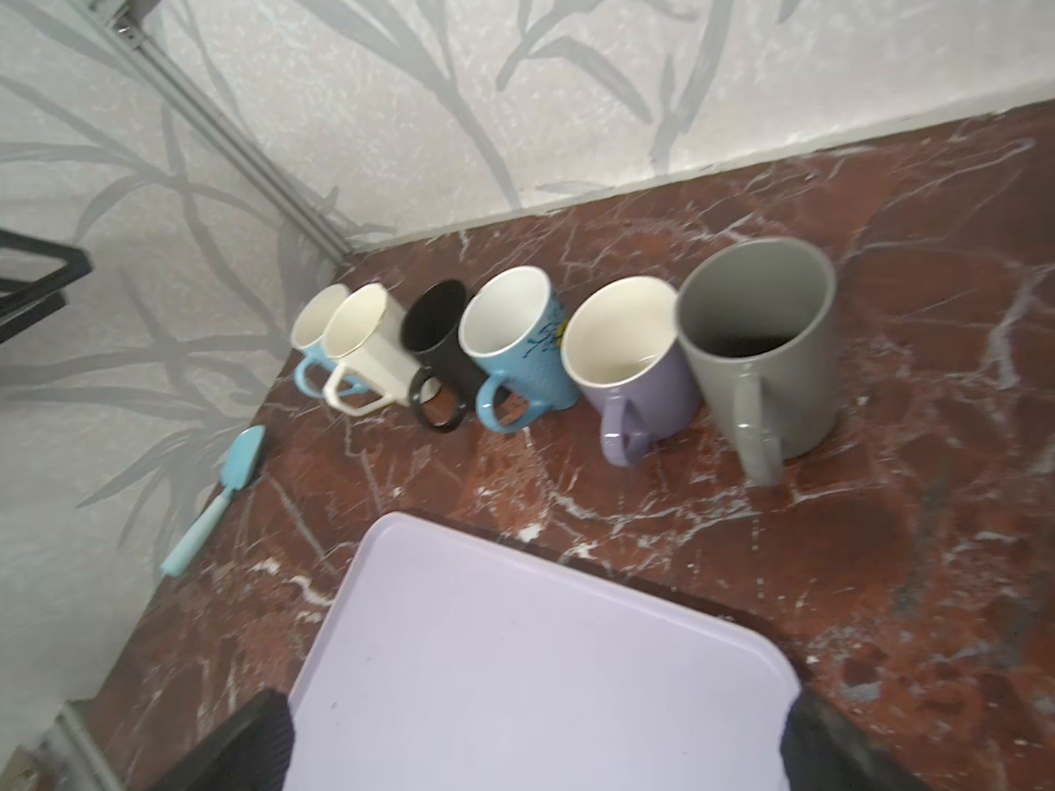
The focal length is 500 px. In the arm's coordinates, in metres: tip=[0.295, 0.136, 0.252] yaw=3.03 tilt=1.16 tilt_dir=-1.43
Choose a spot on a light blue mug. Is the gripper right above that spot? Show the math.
Light blue mug: at (506, 355)
Where the gripper would land: (748, 772)
Error right in the image ≈ -0.093 m
Error up in the image ≈ 0.241 m
Image right, in the arm's axes = (cos(yaw), sin(yaw)) = (cos(3.03), sin(3.03)) = (-0.994, 0.111)
Image up, in the arm's axes = (-sin(yaw), cos(yaw)) = (-0.111, -0.994)
Move = error right × image right + error up × image up = -0.093 × (-0.994, 0.111) + 0.241 × (-0.111, -0.994) = (0.066, -0.250) m
Target = tip + move = (0.295, 0.136) + (0.066, -0.250) = (0.361, -0.114) m
Length of the move = √(0.066² + (-0.250)²) = 0.259 m
Lined up (within 0.02 m)? 0.259 ≥ 0.02, so no
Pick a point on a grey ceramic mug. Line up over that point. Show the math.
Grey ceramic mug: at (756, 318)
Where the gripper would land: (748, 772)
Error right in the image ≈ 0.073 m
Error up in the image ≈ 0.221 m
Image right, in the arm's axes = (cos(yaw), sin(yaw)) = (cos(3.03), sin(3.03)) = (-0.994, 0.111)
Image up, in the arm's axes = (-sin(yaw), cos(yaw)) = (-0.111, -0.994)
Move = error right × image right + error up × image up = 0.073 × (-0.994, 0.111) + 0.221 × (-0.111, -0.994) = (-0.097, -0.212) m
Target = tip + move = (0.295, 0.136) + (-0.097, -0.212) = (0.198, -0.076) m
Length of the move = √((-0.097)² + (-0.212)²) = 0.233 m
Already lined up (within 0.02 m)? 0.233 ≥ 0.02, so no
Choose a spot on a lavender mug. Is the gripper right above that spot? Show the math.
Lavender mug: at (624, 358)
Where the gripper would land: (748, 772)
Error right in the image ≈ -0.024 m
Error up in the image ≈ 0.263 m
Image right, in the arm's axes = (cos(yaw), sin(yaw)) = (cos(3.03), sin(3.03)) = (-0.994, 0.111)
Image up, in the arm's axes = (-sin(yaw), cos(yaw)) = (-0.111, -0.994)
Move = error right × image right + error up × image up = -0.024 × (-0.994, 0.111) + 0.263 × (-0.111, -0.994) = (-0.005, -0.264) m
Target = tip + move = (0.295, 0.136) + (-0.005, -0.264) = (0.290, -0.128) m
Length of the move = √((-0.005)² + (-0.264)²) = 0.264 m
Lined up (within 0.02 m)? 0.264 ≥ 0.02, so no
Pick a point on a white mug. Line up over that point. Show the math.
White mug: at (363, 349)
Where the gripper would land: (748, 772)
Error right in the image ≈ -0.246 m
Error up in the image ≈ 0.316 m
Image right, in the arm's axes = (cos(yaw), sin(yaw)) = (cos(3.03), sin(3.03)) = (-0.994, 0.111)
Image up, in the arm's axes = (-sin(yaw), cos(yaw)) = (-0.111, -0.994)
Move = error right × image right + error up × image up = -0.246 × (-0.994, 0.111) + 0.316 × (-0.111, -0.994) = (0.209, -0.341) m
Target = tip + move = (0.295, 0.136) + (0.209, -0.341) = (0.504, -0.205) m
Length of the move = √(0.209² + (-0.341)²) = 0.400 m
Already lined up (within 0.02 m)? 0.400 ≥ 0.02, so no
